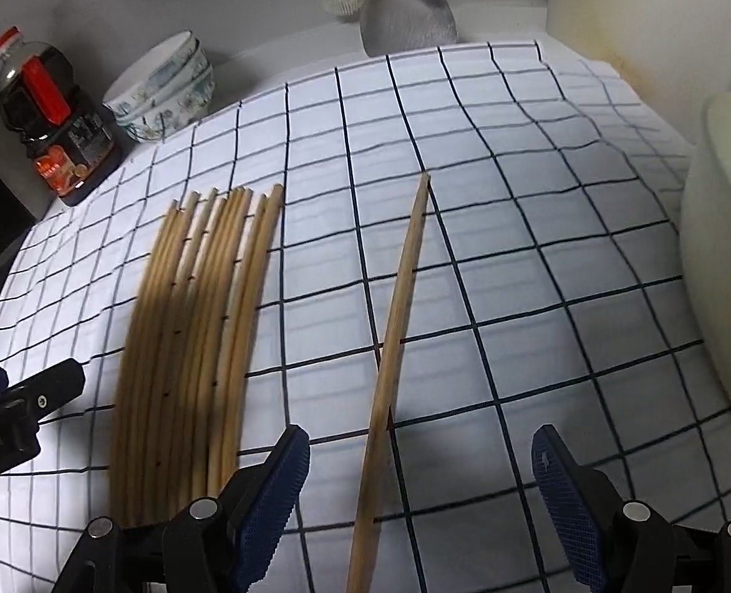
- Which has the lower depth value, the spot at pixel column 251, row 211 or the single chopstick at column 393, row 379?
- The single chopstick at column 393, row 379
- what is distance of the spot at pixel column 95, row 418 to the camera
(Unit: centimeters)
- Approx. 19 cm
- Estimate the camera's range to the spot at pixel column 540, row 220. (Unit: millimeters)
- Approx. 200 mm
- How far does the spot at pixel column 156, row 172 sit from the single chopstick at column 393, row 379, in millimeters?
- Approx. 303 mm
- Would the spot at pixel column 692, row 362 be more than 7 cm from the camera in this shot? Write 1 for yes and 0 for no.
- 1
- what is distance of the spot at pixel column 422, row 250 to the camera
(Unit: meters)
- Approx. 0.20 m
